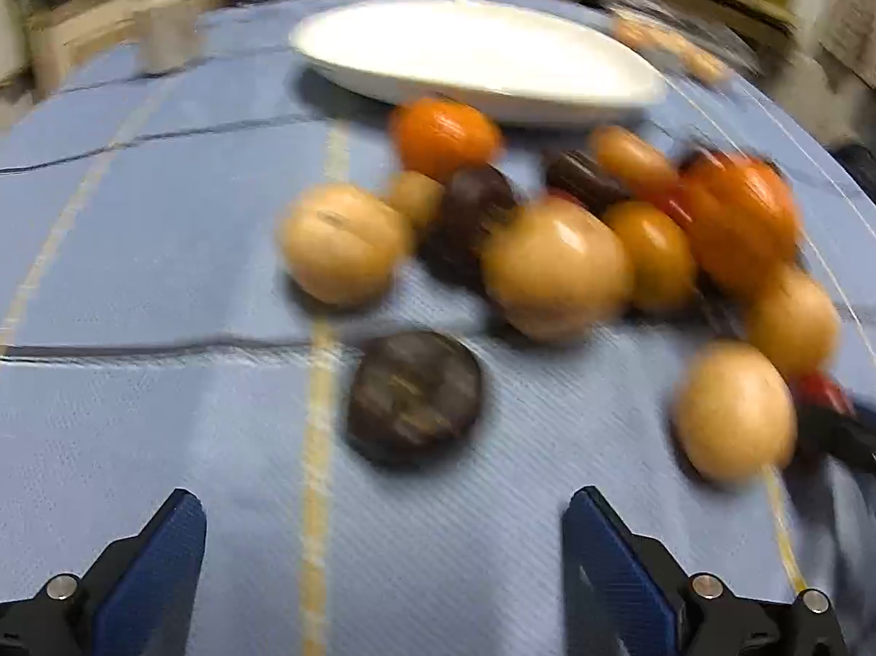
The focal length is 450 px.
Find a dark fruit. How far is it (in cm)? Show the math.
Location: (414, 396)
Edges: (348, 395), (481, 401)
Apparent span = sqrt((481 - 348)**2 + (401 - 395)**2) = 133 px
Physical span ~ 3.5 cm
Distance = focal length * physical span / apparent span = 450 * 3.5 / 133 = 11.8 cm
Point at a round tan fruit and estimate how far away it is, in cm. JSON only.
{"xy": [341, 241], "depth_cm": 13.7}
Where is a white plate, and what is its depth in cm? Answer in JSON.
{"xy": [524, 66], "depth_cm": 28.0}
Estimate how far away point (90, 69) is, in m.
0.359
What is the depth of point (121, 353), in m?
0.148
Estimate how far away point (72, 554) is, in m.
0.107
